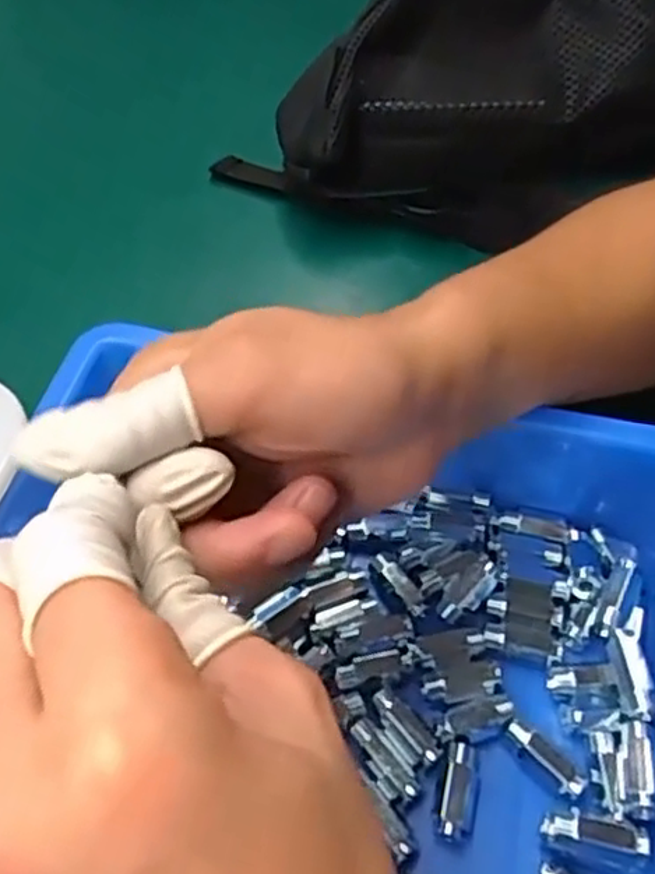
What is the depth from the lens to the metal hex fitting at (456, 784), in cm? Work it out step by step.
Edge pixels: (464, 740), (451, 841)
Real span parallel to the image plane ≈ 3.3 cm
Span in pixels = sqrt((464 - 451)^2 + (841 - 740)^2) = 102 px
Focal length ≈ 830 px
Depth = focal length * real span / span in pixels = 830 * 3.3 / 102 = 26.9 cm
